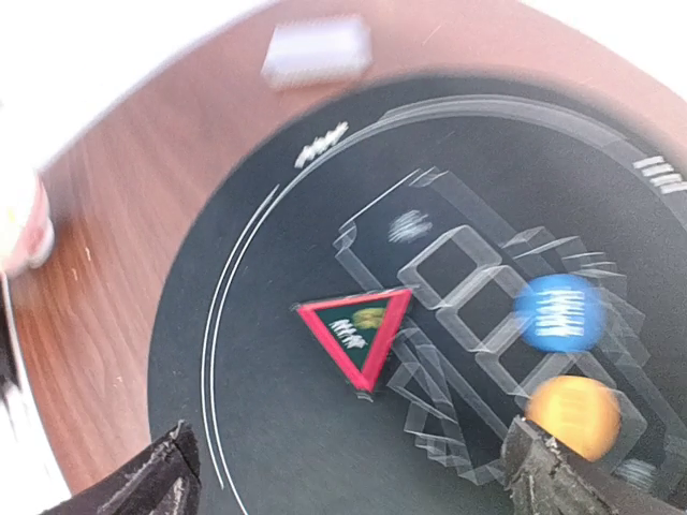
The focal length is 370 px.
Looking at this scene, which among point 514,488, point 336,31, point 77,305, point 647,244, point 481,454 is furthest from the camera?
point 336,31

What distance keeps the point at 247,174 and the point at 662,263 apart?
1.085 feet

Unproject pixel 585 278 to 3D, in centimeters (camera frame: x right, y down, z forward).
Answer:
(15.8, 1.6, 20.7)

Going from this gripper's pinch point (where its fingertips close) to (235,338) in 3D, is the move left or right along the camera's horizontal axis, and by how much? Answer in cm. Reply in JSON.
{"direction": "left", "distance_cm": 7.4}

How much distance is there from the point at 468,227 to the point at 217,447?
215 millimetres

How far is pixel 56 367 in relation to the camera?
0.23 metres

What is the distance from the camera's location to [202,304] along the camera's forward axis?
23.5cm

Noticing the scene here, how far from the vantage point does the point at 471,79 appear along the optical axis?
296 millimetres

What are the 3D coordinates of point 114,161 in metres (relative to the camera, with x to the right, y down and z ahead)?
(-0.245, -0.098, 0.318)

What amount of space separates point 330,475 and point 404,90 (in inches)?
11.81

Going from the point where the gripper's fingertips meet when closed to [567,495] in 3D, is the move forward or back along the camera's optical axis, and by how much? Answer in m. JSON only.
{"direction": "back", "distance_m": 0.034}

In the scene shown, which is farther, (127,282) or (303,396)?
(127,282)

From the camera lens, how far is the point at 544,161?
249mm

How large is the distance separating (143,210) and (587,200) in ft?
1.18

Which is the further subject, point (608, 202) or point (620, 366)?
point (608, 202)

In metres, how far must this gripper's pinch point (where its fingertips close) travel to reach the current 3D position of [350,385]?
0.11

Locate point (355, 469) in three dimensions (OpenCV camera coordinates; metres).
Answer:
(0.004, 0.120, 0.180)

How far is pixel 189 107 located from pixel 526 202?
326 mm

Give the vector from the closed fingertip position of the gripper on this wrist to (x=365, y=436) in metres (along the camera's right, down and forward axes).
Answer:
(0.008, 0.048, 0.096)

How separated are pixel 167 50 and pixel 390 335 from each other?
0.45m

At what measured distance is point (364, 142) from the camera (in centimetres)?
27.5

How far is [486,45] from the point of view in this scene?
32.0cm

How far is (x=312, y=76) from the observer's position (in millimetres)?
310

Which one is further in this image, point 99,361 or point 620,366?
point 99,361

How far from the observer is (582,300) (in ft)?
0.66

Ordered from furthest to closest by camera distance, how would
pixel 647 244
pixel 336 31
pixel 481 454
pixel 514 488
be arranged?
pixel 336 31
pixel 647 244
pixel 481 454
pixel 514 488

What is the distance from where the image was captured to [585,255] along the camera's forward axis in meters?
0.21
